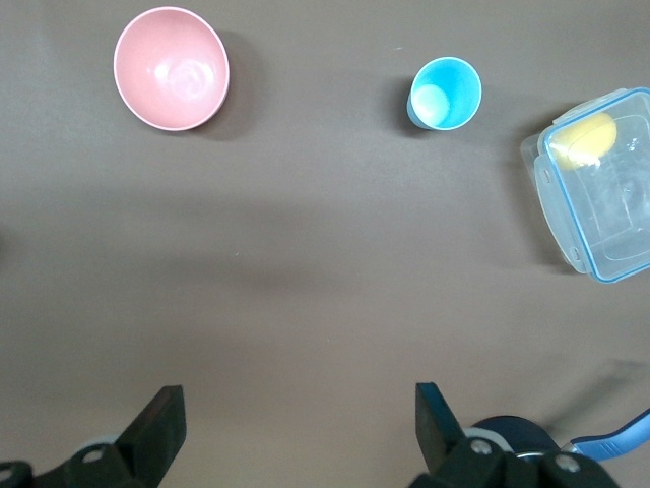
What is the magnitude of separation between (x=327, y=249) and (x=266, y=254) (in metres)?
0.08

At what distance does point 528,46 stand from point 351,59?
0.22 metres

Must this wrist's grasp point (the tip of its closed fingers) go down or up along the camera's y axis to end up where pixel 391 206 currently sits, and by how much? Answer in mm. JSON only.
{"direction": "up", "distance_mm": 111}

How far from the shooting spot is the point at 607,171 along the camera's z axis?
46.3cm

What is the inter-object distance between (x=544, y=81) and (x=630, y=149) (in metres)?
0.13

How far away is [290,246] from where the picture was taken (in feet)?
1.77

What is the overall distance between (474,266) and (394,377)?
19.7 centimetres

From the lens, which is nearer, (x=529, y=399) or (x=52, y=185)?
(x=52, y=185)

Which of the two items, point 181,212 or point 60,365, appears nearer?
point 181,212

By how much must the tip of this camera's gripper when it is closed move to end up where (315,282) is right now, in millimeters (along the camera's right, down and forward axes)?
(-6, -9, 384)

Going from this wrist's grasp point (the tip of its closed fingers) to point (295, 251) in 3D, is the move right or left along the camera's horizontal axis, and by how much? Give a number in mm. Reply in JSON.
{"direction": "left", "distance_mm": 34}

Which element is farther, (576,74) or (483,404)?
(483,404)

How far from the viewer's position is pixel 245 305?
0.56 meters

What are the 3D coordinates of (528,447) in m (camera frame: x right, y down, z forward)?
(0.268, 0.269, 0.518)

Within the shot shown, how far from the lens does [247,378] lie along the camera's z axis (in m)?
0.58

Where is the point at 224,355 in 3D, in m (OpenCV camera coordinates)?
(-0.149, 0.160, 0.571)

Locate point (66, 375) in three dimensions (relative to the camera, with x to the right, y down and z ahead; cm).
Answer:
(-39.0, 19.4, 58.2)

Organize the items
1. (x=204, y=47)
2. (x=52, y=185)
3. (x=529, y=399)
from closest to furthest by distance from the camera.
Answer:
(x=204, y=47), (x=52, y=185), (x=529, y=399)

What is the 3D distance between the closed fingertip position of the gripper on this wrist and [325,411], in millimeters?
462

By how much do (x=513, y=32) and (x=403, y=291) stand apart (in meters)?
0.36

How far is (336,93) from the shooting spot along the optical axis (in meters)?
0.50

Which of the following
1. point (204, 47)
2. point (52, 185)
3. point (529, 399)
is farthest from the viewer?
point (529, 399)

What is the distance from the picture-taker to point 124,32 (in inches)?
17.51

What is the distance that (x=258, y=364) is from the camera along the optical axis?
57.3cm

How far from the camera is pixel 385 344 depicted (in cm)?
56.4

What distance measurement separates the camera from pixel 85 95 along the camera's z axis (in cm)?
50.6

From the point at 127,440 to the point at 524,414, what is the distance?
618 millimetres
